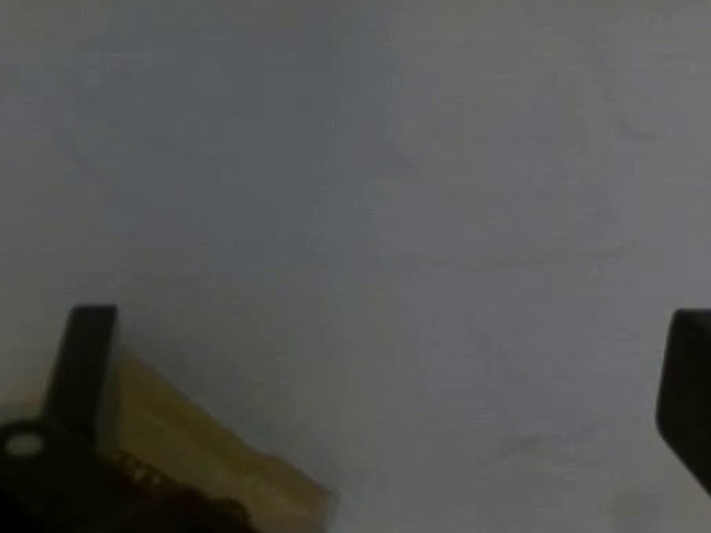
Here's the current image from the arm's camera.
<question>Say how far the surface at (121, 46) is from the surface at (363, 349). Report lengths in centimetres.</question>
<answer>Around 7.1 centimeters.</answer>
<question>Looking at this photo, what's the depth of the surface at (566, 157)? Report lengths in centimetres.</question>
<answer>18.5 centimeters.</answer>
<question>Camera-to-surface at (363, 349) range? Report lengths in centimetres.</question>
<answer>Its depth is about 19.1 centimeters.</answer>
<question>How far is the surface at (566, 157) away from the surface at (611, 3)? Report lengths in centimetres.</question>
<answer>2.7 centimeters or so.</answer>
